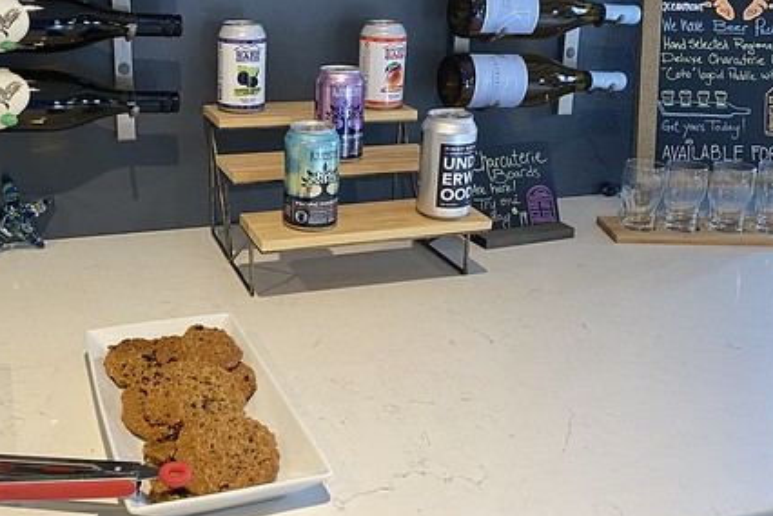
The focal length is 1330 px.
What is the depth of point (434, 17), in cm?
160.6
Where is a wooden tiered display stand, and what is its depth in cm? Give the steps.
Location: (349, 213)
Edge pixels: (211, 177), (487, 217)
Size in pixels = sqrt((487 - 211)**2 + (217 - 177)**2) = 279 px
Actual size ~ 29.6 cm
Depth = focal length * actual size / size in pixels = 1330 * 29.6 / 279 = 141.1 cm
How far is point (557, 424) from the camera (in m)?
1.13
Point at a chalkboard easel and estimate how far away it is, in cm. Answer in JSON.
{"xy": [741, 49], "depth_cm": 165.5}
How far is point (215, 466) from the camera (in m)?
1.03
